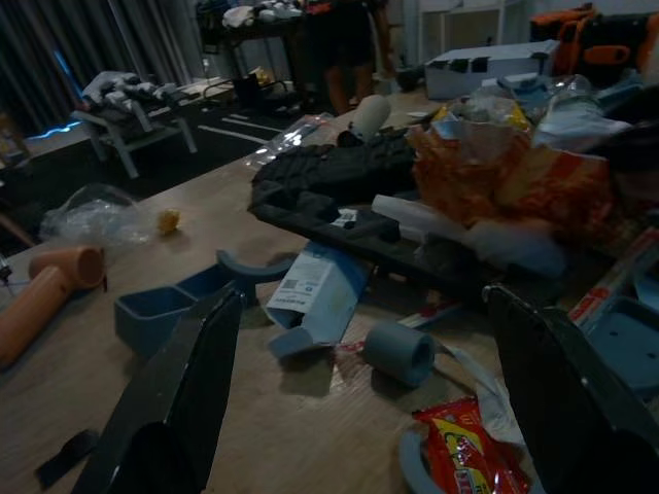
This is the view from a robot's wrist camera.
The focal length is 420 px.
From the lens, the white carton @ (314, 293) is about eleven inches away.
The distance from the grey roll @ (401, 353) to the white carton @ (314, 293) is three inches.
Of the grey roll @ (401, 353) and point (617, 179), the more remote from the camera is point (617, 179).
